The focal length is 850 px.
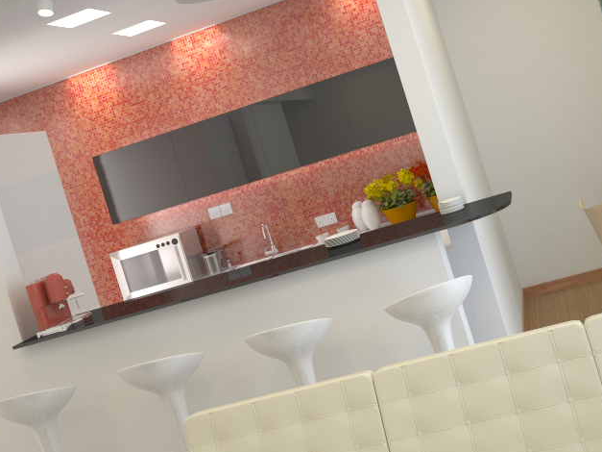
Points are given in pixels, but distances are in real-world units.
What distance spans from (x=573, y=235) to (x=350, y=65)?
8.02 feet

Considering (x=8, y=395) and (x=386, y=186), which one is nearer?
(x=8, y=395)

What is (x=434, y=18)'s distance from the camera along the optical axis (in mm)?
6871

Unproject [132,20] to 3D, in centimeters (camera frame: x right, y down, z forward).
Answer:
(-134, -162, 665)

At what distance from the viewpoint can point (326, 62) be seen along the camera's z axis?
24.9 feet

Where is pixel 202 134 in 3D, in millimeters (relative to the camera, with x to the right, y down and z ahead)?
(-889, -826, 7631)

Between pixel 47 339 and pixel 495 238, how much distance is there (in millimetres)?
3254

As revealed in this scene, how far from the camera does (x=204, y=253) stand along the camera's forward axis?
786 centimetres

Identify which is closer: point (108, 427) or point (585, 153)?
point (108, 427)

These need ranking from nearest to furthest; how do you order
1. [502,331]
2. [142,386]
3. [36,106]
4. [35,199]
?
[142,386] < [502,331] < [35,199] < [36,106]

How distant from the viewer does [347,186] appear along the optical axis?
304 inches

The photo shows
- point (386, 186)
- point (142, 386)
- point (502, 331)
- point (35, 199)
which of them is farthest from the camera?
point (386, 186)

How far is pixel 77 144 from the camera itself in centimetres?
835

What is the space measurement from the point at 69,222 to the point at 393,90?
2845mm

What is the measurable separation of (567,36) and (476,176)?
1734 mm

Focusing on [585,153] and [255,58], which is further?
[255,58]

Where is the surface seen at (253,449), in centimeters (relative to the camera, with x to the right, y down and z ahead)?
(-18, 84, 330)

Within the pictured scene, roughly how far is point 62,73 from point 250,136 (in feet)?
6.47

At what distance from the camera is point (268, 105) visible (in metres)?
7.44

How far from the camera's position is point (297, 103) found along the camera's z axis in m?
7.37

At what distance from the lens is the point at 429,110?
4.99m

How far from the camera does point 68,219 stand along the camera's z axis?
20.7ft

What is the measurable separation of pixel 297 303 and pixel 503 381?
72.4 inches
